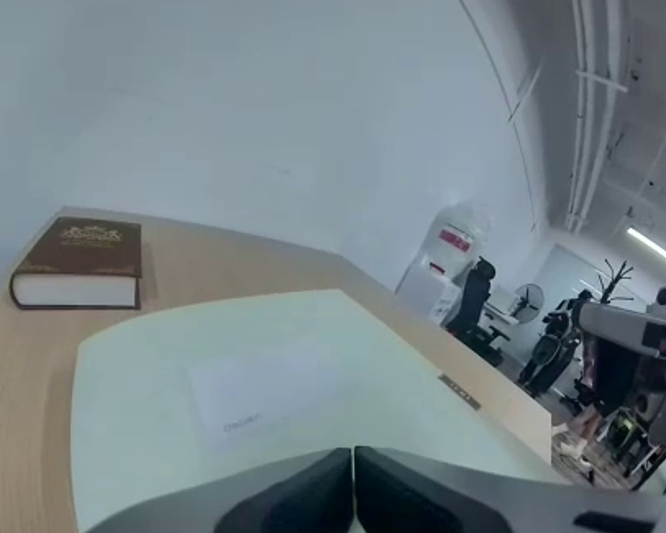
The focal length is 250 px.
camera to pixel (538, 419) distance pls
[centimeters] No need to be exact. 41
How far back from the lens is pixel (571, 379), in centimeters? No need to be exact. 299
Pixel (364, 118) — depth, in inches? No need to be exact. 36
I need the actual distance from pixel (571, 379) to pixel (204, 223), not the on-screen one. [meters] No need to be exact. 5.53
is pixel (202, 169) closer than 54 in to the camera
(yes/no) Yes.
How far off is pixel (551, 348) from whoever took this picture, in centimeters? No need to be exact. 256
